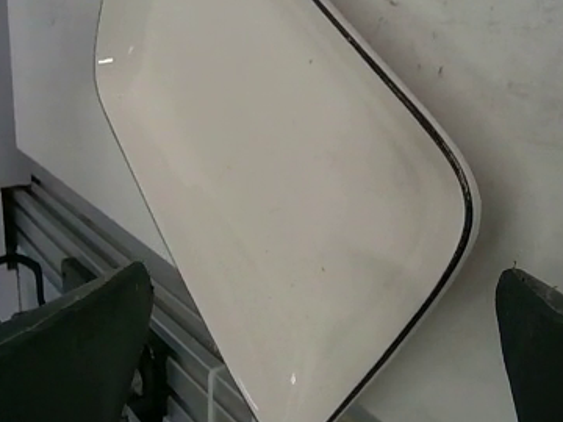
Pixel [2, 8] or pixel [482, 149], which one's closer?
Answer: pixel [482, 149]
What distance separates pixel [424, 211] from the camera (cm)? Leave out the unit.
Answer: 20.3
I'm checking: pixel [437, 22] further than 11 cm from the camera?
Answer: Yes.
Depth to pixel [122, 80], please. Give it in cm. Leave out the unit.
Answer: 36.5
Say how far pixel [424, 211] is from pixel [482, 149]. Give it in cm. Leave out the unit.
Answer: 3.2
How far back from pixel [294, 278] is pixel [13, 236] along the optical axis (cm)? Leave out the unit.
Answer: 47.2
